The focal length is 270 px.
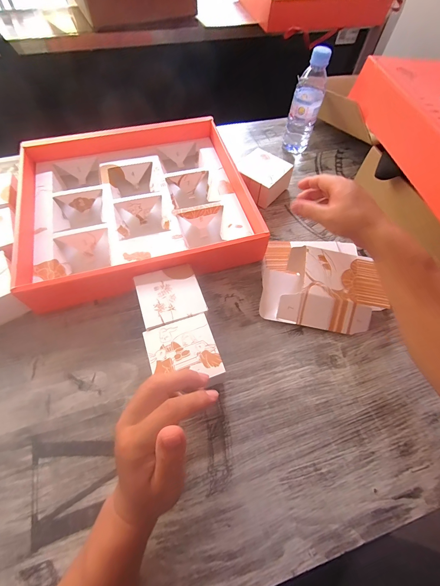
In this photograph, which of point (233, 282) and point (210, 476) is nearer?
point (210, 476)

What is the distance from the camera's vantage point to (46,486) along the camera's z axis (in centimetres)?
31.6

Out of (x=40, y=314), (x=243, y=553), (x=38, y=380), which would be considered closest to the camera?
(x=243, y=553)

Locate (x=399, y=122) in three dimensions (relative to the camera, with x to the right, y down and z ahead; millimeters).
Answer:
(285, -271, 428)

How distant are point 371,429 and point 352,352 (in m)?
0.10

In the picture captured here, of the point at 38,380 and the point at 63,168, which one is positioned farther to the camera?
the point at 63,168

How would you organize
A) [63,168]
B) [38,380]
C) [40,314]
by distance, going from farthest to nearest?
[63,168], [40,314], [38,380]

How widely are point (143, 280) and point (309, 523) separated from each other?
362 millimetres

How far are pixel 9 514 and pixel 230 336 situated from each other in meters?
0.33

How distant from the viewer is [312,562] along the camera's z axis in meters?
0.29

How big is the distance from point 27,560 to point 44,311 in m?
0.29

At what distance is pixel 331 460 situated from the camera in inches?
13.30

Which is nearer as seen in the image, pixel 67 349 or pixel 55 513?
pixel 55 513

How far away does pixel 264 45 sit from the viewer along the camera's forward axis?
786 millimetres

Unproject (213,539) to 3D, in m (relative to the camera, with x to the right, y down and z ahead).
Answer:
(-0.007, 0.272, 0.298)

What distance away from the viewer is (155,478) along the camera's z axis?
0.22m

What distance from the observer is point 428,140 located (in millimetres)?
389

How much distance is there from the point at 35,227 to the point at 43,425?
1.011 feet

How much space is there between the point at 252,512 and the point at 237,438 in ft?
0.25

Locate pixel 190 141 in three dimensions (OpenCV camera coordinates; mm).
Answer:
(-64, -326, 578)

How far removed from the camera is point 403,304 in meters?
0.32

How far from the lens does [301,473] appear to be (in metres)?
0.33

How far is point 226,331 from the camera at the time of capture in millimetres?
411
